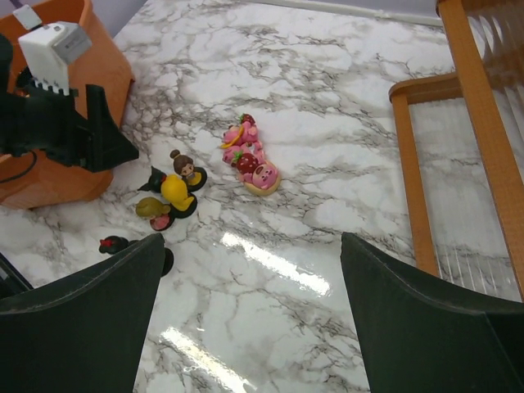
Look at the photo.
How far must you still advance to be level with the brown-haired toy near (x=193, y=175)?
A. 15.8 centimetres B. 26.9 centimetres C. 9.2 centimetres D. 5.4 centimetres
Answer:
B.
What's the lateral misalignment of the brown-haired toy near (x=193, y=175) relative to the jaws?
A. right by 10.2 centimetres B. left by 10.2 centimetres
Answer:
B.
